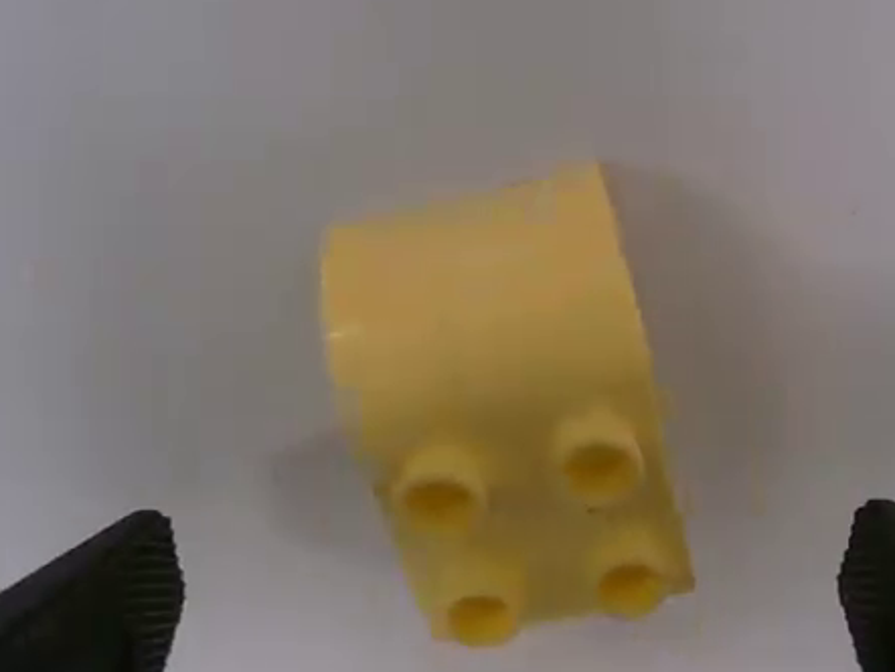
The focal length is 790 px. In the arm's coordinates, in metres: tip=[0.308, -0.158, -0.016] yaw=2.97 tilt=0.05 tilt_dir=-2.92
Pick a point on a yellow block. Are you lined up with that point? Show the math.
Yellow block: pixel (503, 359)
Going straight down, the gripper lands at: (513, 551)
Offset right in the image ~ -0.001 m
Offset up in the image ~ 0.029 m
Image right, in the arm's axes = (cos(yaw), sin(yaw)) = (cos(2.97), sin(2.97)) = (-0.985, 0.171)
Image up, in the arm's axes = (-sin(yaw), cos(yaw)) = (-0.171, -0.985)
Move = offset right * image right + offset up * image up = -0.001 * (-0.985, 0.171) + 0.029 * (-0.171, -0.985) = (-0.004, -0.029) m
New position = tip + move = (0.308, -0.158) + (-0.004, -0.029) = (0.304, -0.187) m
Distance to move = sqrt((-0.004)**2 + (-0.029)**2) = 0.029 m
Lined up (within 0.02 m)? 0.029 >= 0.02, so no
